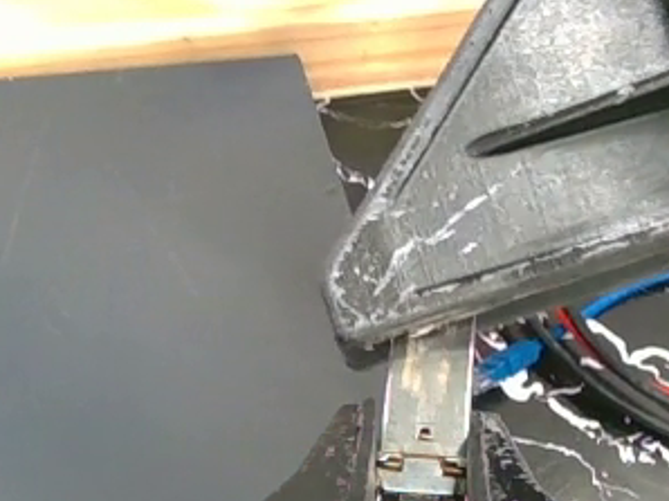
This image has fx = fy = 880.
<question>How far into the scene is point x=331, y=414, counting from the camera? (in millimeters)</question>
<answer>333 mm</answer>
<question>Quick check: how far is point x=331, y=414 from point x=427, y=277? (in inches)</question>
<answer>8.0 in</answer>
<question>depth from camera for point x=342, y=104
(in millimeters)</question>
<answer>515 mm</answer>
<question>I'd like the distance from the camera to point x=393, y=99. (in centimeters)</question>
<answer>52.0 cm</answer>
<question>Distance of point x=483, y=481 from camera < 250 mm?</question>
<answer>Yes</answer>
